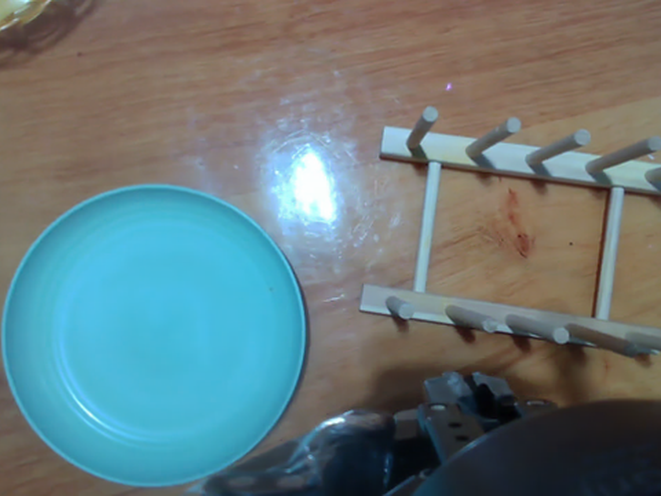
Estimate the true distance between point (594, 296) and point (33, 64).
around 43.4 cm
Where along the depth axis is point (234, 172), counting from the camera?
around 45.1 cm
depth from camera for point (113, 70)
around 45.4 cm
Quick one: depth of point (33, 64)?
around 45.5 cm
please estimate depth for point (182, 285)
around 44.6 cm
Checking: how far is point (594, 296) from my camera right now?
around 44.5 cm
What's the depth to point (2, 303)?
around 44.9 cm
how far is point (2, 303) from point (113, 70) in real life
around 18.2 cm
